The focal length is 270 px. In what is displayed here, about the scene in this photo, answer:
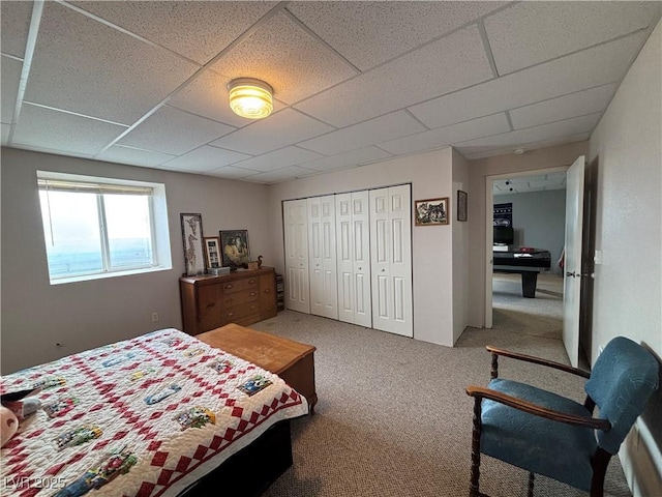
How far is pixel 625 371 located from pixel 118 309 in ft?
14.3

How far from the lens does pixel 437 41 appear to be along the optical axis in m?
1.26

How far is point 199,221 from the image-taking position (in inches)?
157

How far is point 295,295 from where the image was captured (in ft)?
15.8

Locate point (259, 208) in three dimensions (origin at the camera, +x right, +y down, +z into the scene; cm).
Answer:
(-131, -72, 485)

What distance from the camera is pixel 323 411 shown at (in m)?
2.12

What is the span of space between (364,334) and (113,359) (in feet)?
8.79

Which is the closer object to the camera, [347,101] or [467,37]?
[467,37]

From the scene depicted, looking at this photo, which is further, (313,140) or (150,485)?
(313,140)

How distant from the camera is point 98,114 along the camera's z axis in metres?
1.89

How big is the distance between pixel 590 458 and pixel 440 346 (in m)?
2.08

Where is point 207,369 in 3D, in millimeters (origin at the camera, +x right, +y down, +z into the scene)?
(-770, 751, 1660)

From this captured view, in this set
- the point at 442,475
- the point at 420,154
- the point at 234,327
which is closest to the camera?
the point at 442,475

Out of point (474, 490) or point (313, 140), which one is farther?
point (313, 140)

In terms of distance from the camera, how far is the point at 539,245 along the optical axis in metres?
7.95

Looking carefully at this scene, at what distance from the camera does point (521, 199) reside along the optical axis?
812cm

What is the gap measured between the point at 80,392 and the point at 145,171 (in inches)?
113

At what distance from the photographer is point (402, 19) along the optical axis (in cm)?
111

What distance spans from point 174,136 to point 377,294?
2.96 m

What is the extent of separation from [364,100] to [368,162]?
1.75 m

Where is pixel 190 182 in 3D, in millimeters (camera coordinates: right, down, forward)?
(-2042, -957, 3881)

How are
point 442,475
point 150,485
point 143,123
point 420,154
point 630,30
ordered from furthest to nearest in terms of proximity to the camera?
1. point 420,154
2. point 143,123
3. point 442,475
4. point 630,30
5. point 150,485

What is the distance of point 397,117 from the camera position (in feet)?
6.89
